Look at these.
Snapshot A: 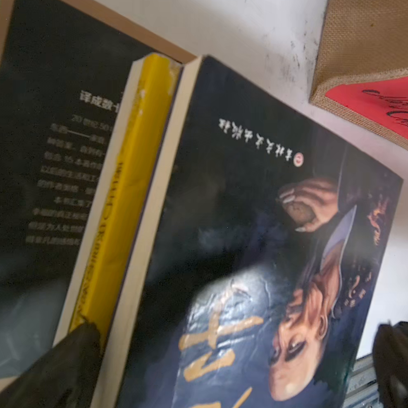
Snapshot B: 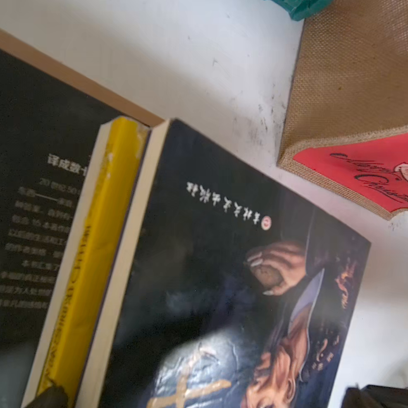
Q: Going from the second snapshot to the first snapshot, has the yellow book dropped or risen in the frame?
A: Risen
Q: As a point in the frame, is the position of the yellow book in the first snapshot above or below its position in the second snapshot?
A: Above
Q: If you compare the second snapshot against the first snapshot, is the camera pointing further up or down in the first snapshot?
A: Down
